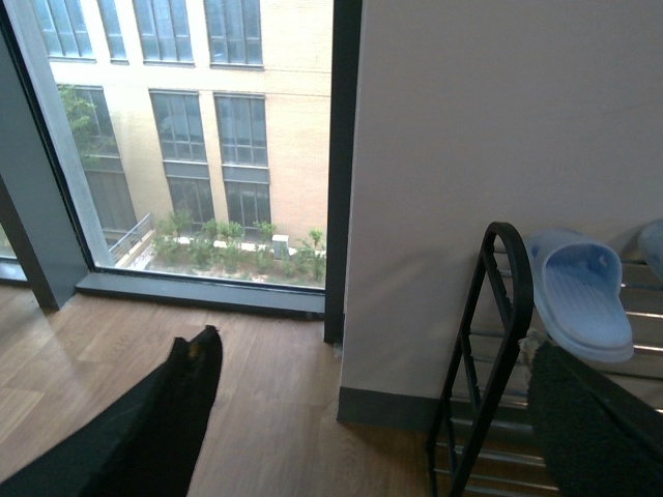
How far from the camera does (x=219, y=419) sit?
836 mm

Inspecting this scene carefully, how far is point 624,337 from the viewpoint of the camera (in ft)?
1.266

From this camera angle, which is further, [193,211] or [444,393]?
[193,211]

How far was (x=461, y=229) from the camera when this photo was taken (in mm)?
547

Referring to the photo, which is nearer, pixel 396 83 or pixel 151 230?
pixel 396 83

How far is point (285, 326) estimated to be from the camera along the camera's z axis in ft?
3.471

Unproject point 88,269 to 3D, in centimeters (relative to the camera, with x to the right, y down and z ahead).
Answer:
(-68.0, 4.5, 114.7)

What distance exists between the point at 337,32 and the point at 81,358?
0.889 m

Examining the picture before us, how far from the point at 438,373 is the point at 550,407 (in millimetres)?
673

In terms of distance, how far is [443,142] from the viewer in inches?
19.07

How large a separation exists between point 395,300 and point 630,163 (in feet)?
1.128

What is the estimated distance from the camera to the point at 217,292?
1113 mm

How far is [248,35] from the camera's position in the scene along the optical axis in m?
0.754

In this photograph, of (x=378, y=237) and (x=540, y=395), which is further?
(x=378, y=237)

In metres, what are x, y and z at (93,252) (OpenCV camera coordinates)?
(-0.654, -0.004, 1.128)

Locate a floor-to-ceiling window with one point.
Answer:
(188, 145)

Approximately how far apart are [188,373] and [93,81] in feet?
3.291

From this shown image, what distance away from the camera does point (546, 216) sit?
20.61 inches

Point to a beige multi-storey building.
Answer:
[281,62]
